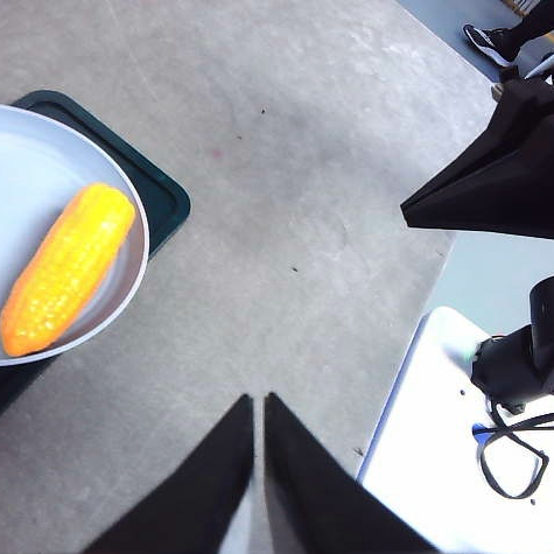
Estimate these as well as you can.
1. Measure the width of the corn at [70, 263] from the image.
approximately 4.4 cm
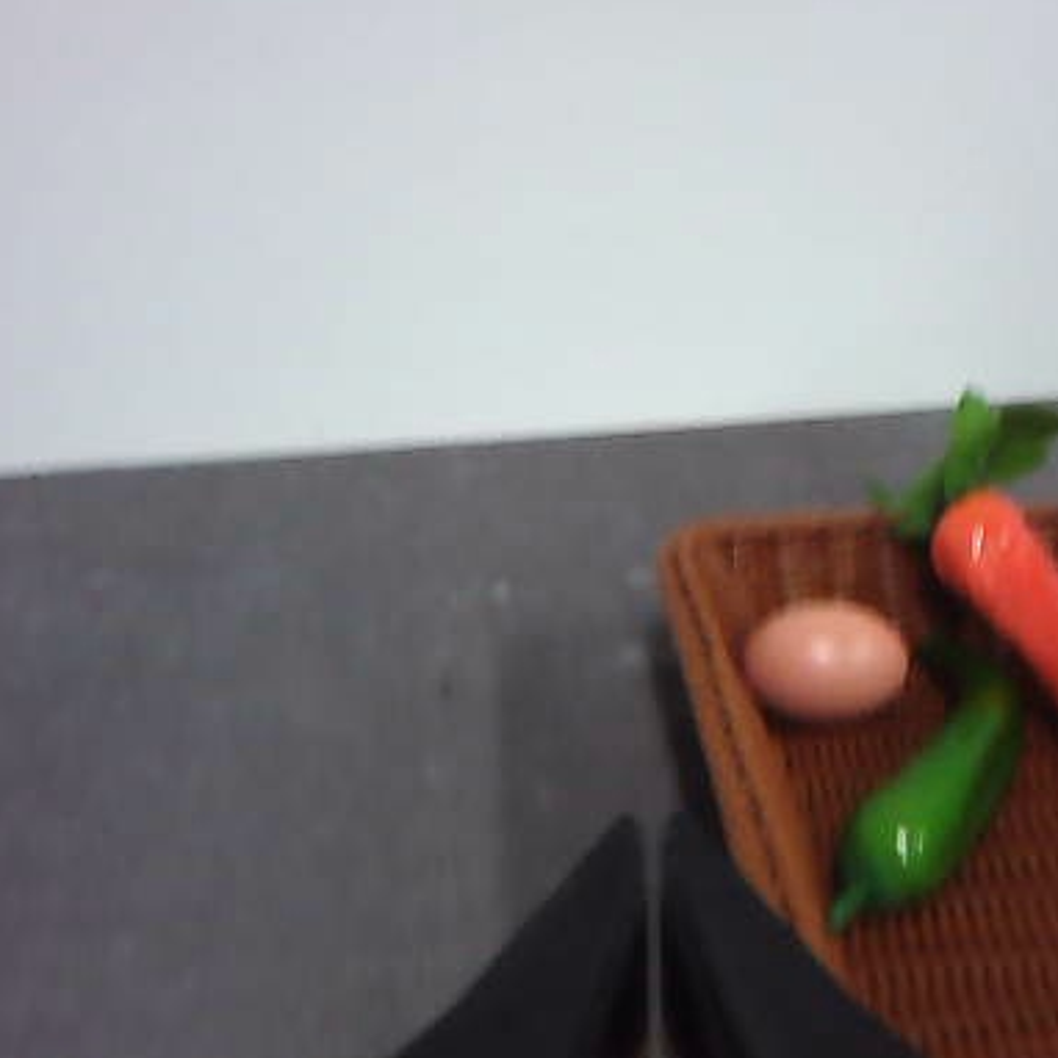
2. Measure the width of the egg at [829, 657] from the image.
approximately 5.7 cm
